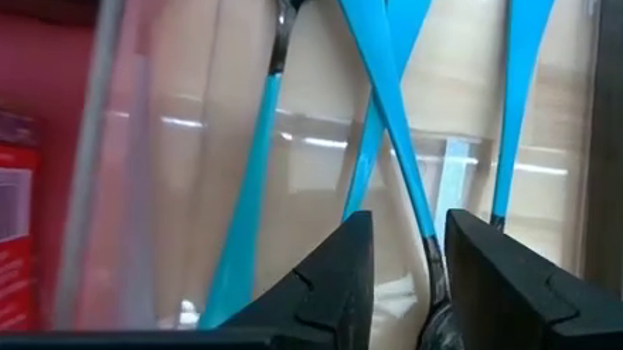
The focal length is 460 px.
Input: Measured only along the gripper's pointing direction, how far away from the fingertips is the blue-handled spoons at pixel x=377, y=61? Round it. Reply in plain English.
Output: Projected onto the approach axis, the distance from the fingertips to the blue-handled spoons at pixel x=377, y=61 comes to 0.06 m.
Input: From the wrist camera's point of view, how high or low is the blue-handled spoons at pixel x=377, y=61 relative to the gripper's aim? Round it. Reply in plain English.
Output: For the arm to point straight at the blue-handled spoons at pixel x=377, y=61, its up/down shift in the gripper's own frame is 0.03 m up.
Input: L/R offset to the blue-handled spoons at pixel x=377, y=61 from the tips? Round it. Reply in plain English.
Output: The lateral move that lines the hand up with the blue-handled spoons at pixel x=377, y=61 is 0.01 m left.
